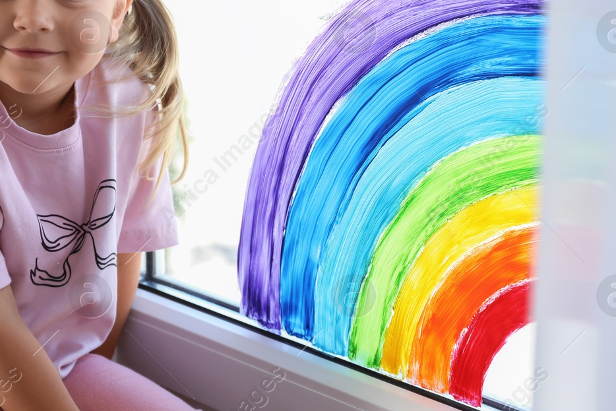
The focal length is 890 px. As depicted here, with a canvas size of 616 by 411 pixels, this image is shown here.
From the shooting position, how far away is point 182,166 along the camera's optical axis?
1.02m

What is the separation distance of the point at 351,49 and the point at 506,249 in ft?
0.73

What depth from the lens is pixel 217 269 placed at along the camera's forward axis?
1023mm

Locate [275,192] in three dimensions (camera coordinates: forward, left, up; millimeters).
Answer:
(883, 33, 13)

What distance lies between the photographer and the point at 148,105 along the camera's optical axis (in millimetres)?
876

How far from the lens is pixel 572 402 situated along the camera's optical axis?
517 millimetres

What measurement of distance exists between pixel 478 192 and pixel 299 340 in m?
0.27

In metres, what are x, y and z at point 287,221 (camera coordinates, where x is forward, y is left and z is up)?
(0.88, 0.02, -0.02)

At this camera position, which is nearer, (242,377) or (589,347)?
(589,347)

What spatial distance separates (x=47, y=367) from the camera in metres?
0.77

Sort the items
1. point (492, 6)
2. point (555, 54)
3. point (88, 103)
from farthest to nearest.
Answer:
1. point (88, 103)
2. point (492, 6)
3. point (555, 54)

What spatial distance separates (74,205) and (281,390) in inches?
11.0

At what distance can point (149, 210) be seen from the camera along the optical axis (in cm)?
93

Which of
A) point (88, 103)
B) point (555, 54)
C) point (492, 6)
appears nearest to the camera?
point (555, 54)

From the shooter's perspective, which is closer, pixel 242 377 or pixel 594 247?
pixel 594 247

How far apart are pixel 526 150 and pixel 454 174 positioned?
7 centimetres

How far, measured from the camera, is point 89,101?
2.84ft

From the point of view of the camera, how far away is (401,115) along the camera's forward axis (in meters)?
0.80

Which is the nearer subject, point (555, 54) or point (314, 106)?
point (555, 54)

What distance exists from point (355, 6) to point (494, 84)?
0.14 metres

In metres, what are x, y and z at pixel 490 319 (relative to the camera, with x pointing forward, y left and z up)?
(0.80, -0.16, -0.10)

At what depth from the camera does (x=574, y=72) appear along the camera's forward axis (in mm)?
478

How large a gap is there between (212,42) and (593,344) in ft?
1.87
